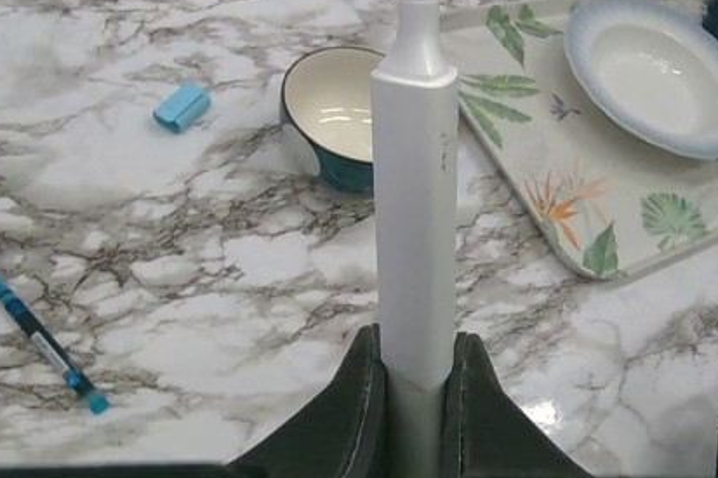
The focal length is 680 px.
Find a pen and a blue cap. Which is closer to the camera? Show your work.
Pen: at (37, 332), depth: about 38.7 cm
Blue cap: at (192, 99), depth: about 49.9 cm
Depths: 38.7 < 49.9
Closer to the camera: pen
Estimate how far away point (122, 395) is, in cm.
39.3
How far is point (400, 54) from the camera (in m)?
0.090
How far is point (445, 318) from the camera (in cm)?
10.9
